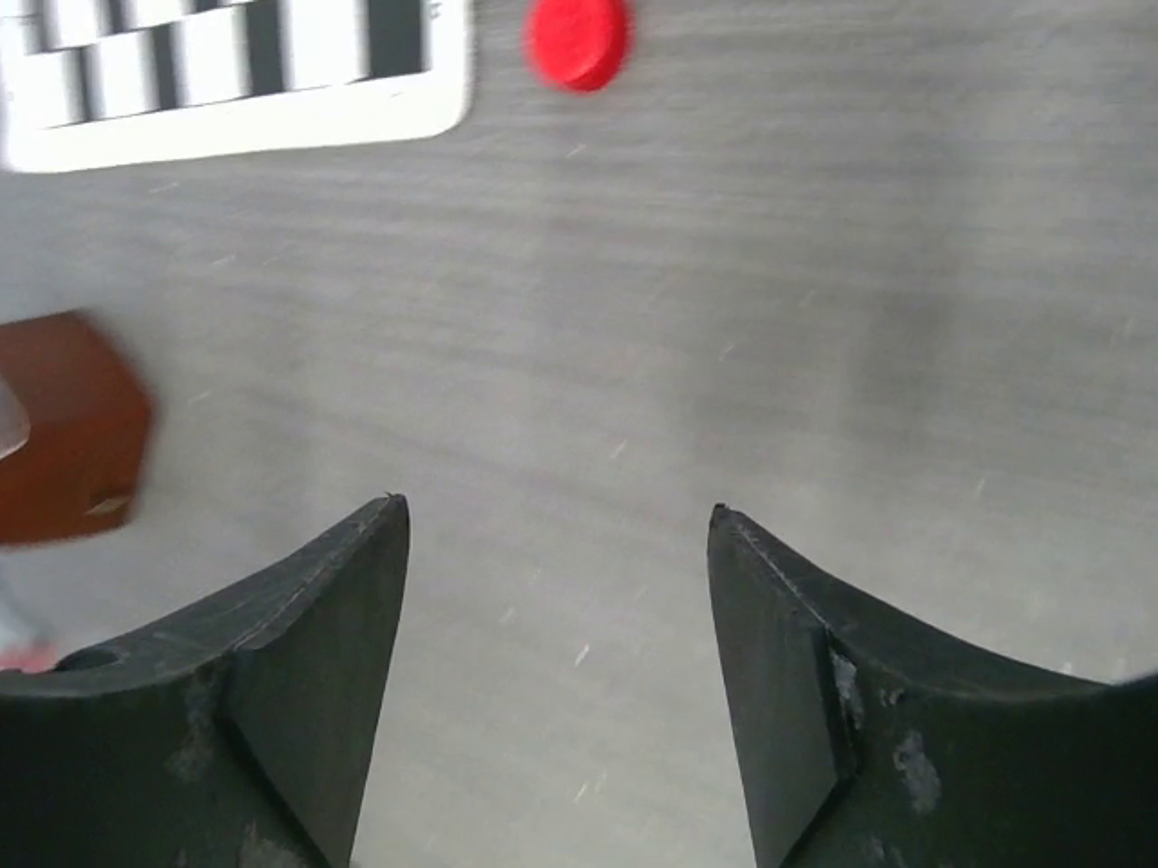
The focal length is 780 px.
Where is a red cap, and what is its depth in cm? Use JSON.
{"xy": [588, 49], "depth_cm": 22.5}
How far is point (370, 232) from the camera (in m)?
0.30
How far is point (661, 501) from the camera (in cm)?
25.2
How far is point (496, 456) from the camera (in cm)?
28.8
